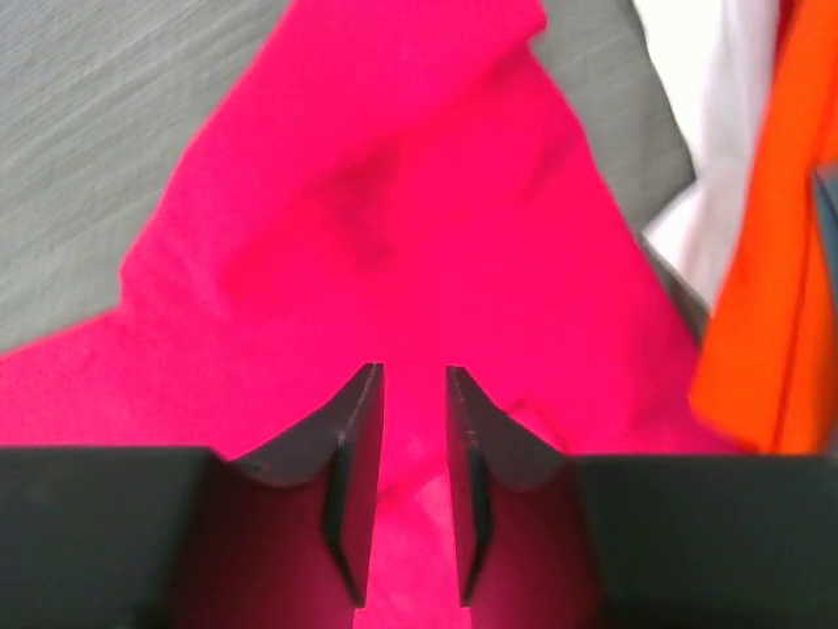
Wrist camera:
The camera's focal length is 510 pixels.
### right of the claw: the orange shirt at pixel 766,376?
Yes.

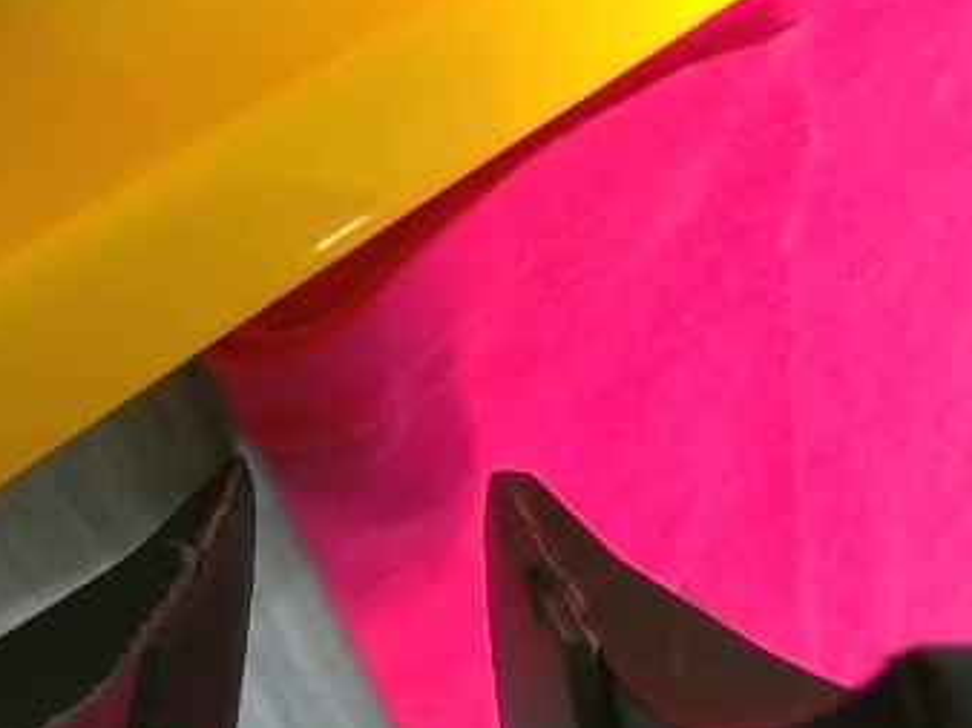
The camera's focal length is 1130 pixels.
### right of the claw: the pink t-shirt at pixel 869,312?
Yes.

